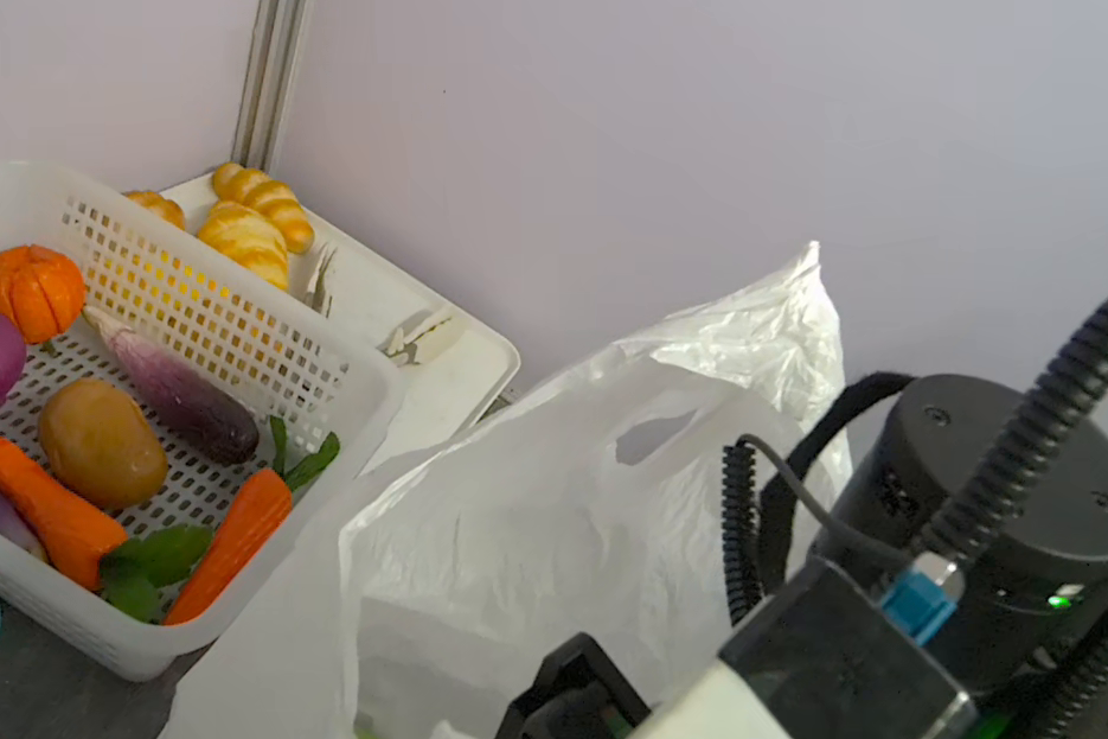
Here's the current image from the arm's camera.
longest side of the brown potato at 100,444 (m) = 0.08
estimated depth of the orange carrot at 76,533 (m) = 0.46
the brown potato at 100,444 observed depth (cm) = 50
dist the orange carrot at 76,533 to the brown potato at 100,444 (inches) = 2
